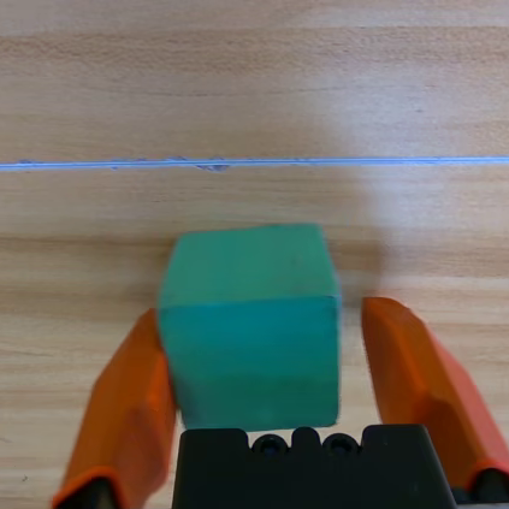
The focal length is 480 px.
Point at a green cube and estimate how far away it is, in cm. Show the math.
Location: (249, 306)
Opposite edges: (161, 335), (340, 322)
Size in the image = √((340 − 161)² + (335 − 322)²) = 179 px
True size ≈ 4.0 cm
Distance = focal length × true size / size in the image = 480 × 4.0 / 179 = 10.7 cm
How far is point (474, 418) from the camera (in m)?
0.092
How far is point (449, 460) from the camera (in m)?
0.092
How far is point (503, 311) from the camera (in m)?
0.151
